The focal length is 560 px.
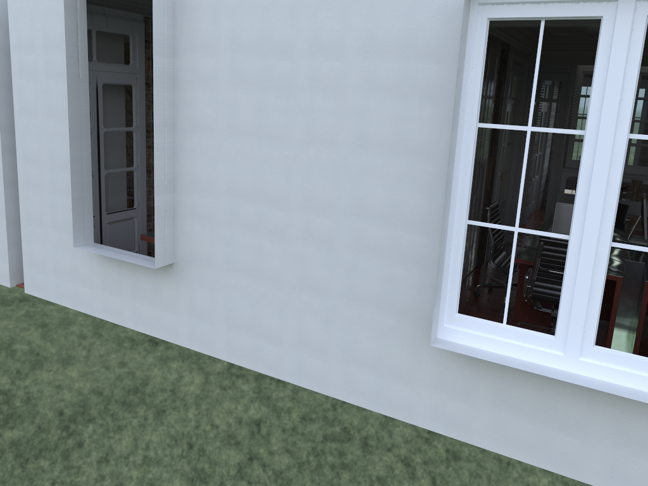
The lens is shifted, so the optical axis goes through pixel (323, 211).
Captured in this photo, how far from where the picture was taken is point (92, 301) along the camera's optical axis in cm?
508

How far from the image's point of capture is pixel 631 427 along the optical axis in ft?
9.93

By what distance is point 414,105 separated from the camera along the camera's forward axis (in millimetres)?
3340

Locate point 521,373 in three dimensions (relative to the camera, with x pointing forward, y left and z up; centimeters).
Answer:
(327, -116, -94)

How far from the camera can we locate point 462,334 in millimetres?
3269

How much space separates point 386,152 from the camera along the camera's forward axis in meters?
3.47

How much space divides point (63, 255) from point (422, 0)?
3915mm

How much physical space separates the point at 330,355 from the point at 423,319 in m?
0.77

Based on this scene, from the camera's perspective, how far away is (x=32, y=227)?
17.5 feet

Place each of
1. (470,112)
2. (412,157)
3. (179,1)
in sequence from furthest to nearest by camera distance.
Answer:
(179,1)
(412,157)
(470,112)

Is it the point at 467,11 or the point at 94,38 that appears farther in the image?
the point at 94,38

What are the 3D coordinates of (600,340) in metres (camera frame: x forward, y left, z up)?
(5.13, -2.53, -1.18)

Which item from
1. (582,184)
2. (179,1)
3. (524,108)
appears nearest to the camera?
(582,184)

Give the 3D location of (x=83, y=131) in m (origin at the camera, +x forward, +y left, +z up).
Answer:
(4.69, 2.01, 0.67)

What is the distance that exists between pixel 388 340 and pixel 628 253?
3.07 metres

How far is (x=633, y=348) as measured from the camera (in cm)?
465

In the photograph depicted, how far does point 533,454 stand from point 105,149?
5101 millimetres

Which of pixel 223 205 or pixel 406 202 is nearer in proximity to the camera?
pixel 406 202

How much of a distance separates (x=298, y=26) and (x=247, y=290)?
1.91 meters

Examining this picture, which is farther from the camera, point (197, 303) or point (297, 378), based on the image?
point (197, 303)

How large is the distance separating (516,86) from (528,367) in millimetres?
5734

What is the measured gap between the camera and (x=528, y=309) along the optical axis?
5.40 metres

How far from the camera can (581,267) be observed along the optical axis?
2.90 m
